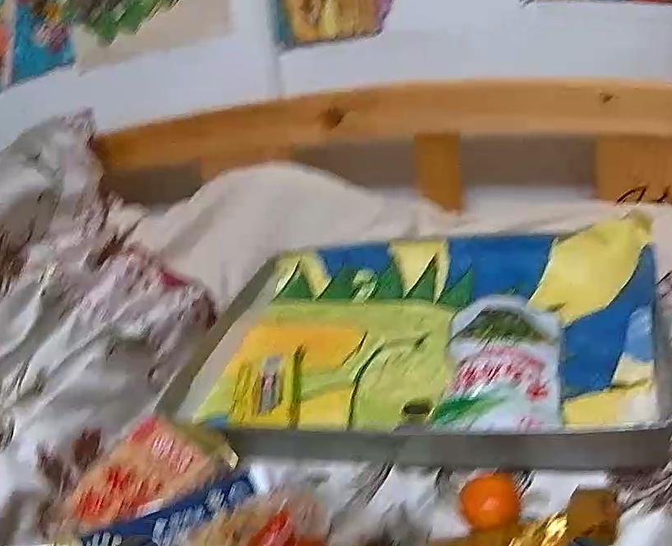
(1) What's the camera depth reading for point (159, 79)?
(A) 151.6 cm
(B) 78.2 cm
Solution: (B)
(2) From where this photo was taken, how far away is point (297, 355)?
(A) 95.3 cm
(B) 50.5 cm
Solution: (B)
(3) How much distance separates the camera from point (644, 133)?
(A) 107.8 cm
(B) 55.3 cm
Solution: (B)
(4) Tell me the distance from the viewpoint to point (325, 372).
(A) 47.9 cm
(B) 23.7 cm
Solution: (A)
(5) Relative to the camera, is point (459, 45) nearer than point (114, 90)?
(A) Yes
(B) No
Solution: (A)
